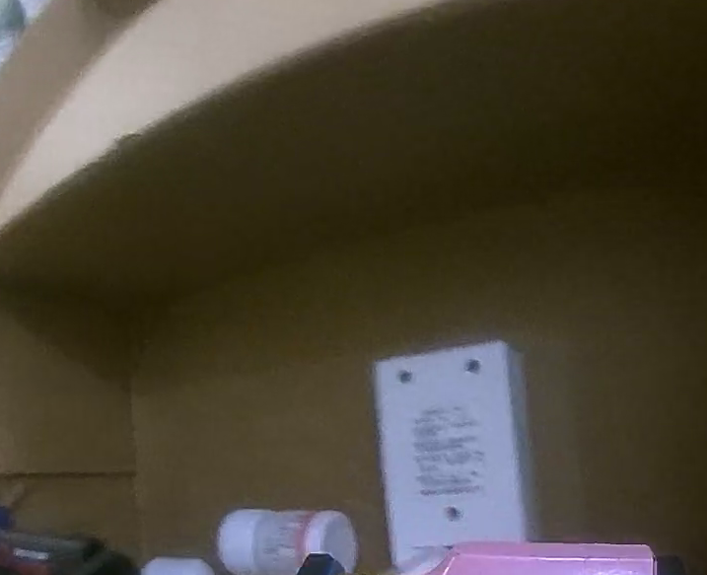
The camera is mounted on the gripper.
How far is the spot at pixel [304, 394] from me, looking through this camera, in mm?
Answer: 234
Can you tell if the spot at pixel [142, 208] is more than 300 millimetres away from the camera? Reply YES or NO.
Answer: NO
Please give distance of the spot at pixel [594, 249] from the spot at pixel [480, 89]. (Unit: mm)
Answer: 76
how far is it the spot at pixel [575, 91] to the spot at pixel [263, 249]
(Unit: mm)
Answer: 137
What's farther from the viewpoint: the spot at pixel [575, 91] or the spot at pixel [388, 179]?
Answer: spot at pixel [388, 179]
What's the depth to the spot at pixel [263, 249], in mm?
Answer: 238
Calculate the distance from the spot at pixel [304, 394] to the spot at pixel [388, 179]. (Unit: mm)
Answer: 92
